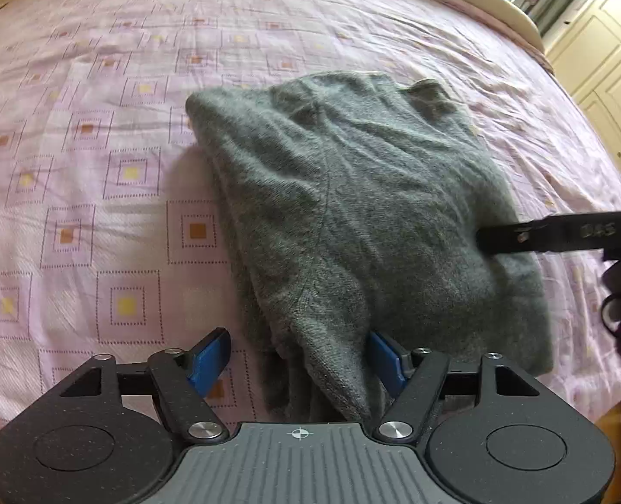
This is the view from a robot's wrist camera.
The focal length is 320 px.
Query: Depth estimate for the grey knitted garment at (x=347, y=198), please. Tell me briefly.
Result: The camera is separated from the grey knitted garment at (x=347, y=198) by 16.3 cm.
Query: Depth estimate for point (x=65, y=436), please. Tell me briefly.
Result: The camera is separated from point (x=65, y=436) by 4.6 cm.
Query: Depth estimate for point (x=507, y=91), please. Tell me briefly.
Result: The camera is separated from point (x=507, y=91) by 40.3 cm.
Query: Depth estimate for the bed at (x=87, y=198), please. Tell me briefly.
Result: The camera is separated from the bed at (x=87, y=198) by 15.8 cm.
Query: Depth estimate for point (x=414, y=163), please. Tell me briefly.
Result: The camera is separated from point (x=414, y=163) by 19.0 cm.
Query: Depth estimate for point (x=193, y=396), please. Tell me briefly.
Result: The camera is separated from point (x=193, y=396) by 7.2 cm.
